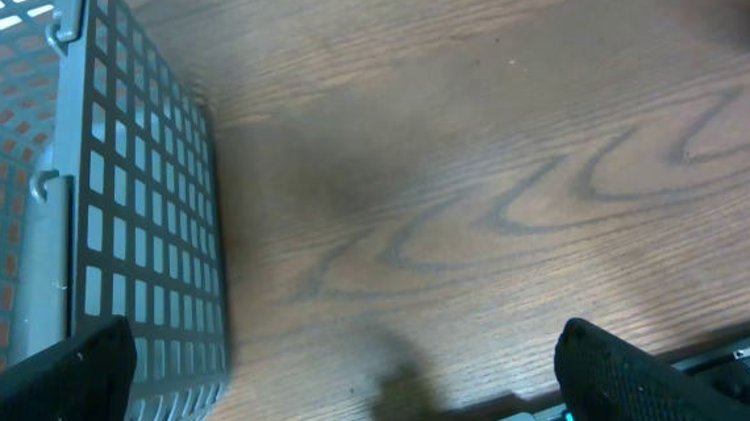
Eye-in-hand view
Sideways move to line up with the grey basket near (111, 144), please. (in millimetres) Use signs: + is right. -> -152
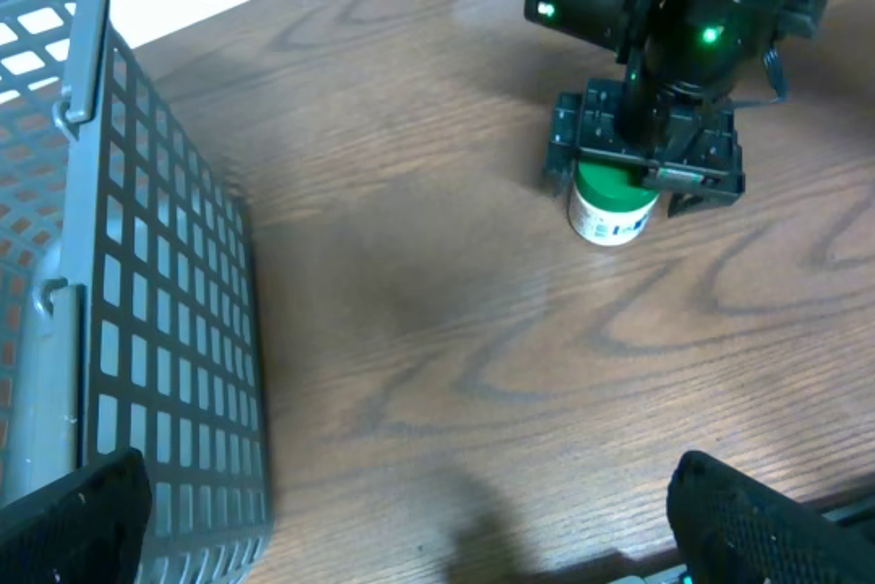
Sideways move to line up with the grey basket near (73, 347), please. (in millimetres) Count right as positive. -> -127
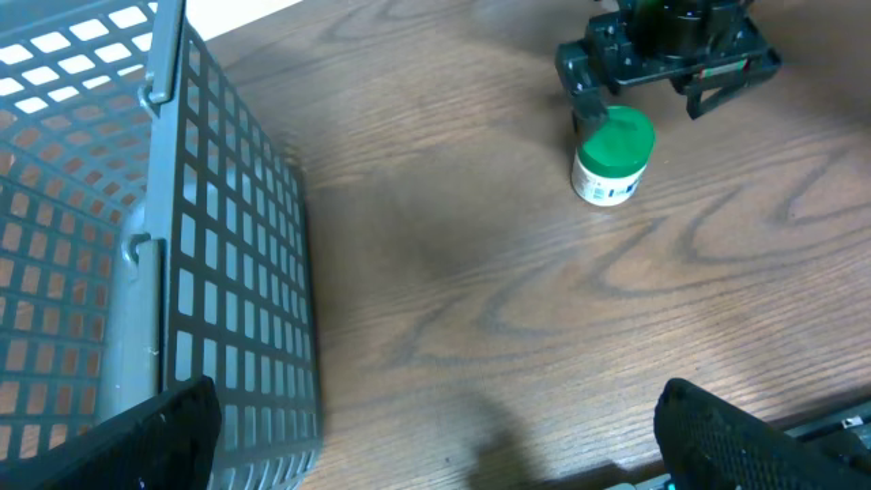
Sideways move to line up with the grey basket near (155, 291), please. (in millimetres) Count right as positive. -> -127
